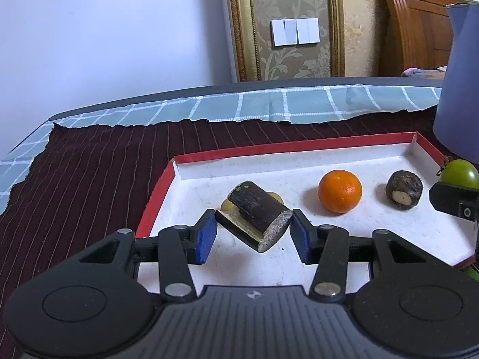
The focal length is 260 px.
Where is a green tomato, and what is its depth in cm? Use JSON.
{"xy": [459, 172], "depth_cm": 12.3}
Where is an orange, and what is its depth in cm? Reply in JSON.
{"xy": [340, 187], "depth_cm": 22.4}
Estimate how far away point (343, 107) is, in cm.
45.2
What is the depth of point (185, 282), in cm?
6.4
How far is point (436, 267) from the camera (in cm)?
5.8
